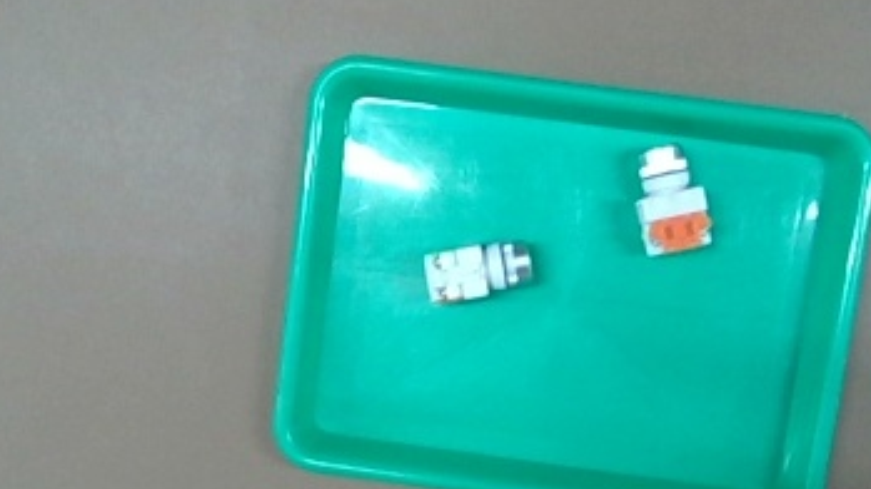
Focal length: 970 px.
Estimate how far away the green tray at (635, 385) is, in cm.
58.2
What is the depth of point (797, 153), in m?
0.587
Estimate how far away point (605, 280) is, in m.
0.602
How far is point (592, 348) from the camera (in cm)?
60.7
